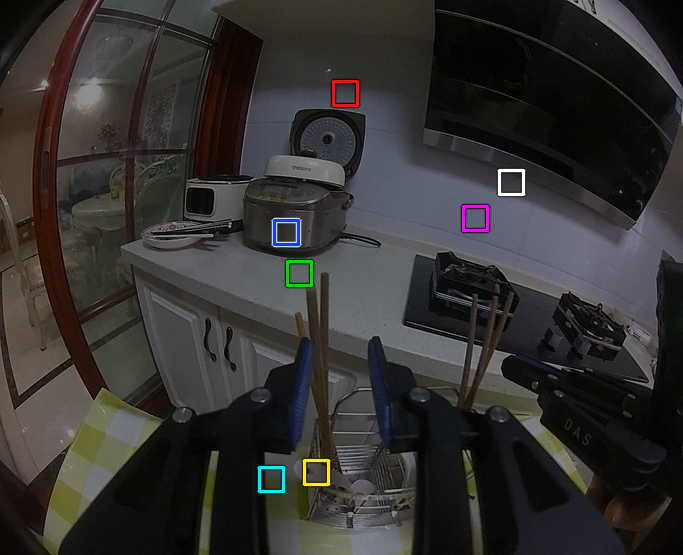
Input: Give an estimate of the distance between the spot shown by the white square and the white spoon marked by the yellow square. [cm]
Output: 94.9 cm
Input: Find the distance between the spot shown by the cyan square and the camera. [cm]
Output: 24.6 cm
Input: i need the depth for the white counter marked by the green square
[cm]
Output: 57.7 cm
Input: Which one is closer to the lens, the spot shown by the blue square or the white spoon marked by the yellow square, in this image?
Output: the white spoon marked by the yellow square
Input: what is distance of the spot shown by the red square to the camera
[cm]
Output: 77.9 cm
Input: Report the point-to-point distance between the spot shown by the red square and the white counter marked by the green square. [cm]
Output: 70.3 cm
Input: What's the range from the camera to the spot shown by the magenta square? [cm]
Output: 80.5 cm
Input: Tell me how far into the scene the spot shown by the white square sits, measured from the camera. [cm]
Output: 71.4 cm
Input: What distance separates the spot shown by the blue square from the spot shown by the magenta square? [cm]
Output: 63.2 cm
